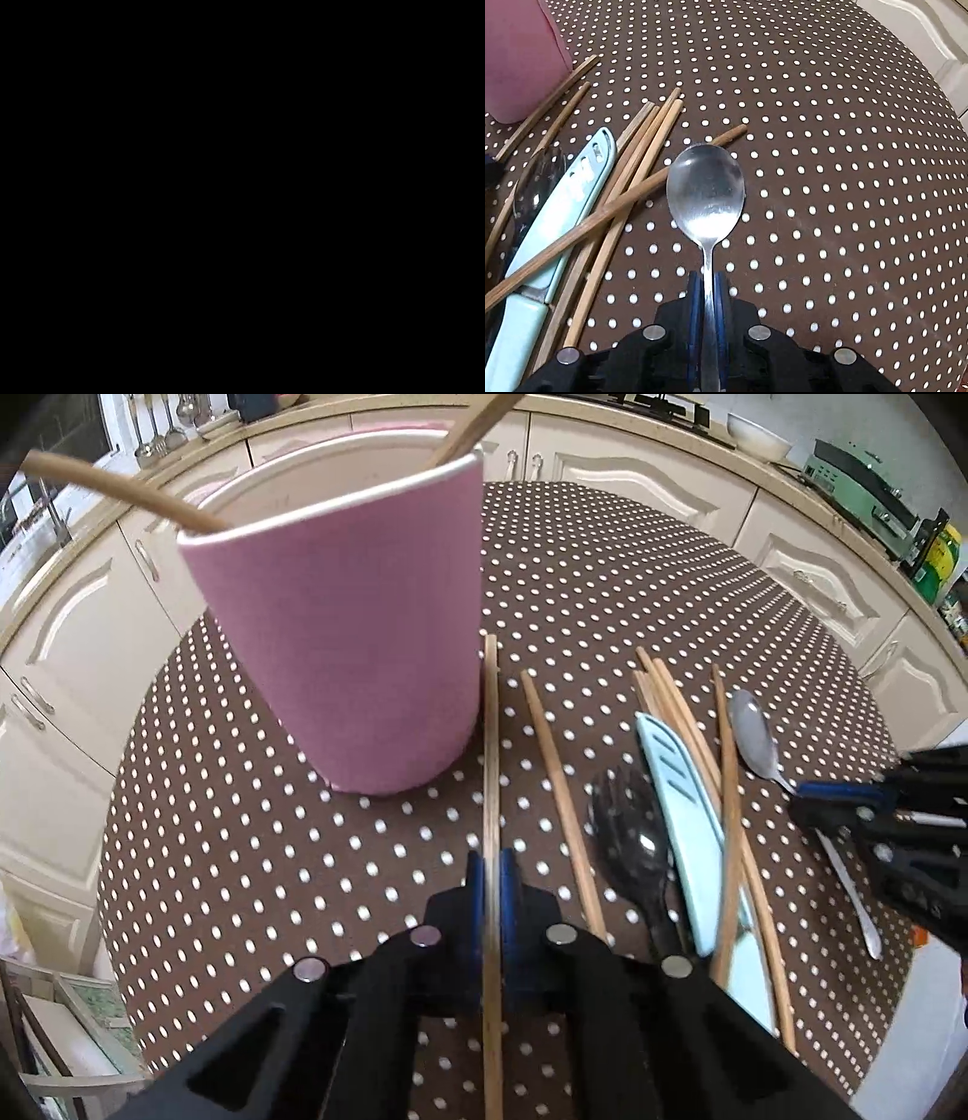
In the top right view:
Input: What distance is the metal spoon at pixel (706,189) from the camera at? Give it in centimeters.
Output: roughly 13.3 cm
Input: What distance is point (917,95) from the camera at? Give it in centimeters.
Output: roughly 18.5 cm
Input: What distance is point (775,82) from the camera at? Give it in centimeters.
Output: roughly 17.1 cm
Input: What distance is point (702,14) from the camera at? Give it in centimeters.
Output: roughly 19.9 cm
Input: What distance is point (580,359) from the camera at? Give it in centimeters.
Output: roughly 5.6 cm
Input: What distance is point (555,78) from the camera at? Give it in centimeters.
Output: roughly 14.7 cm
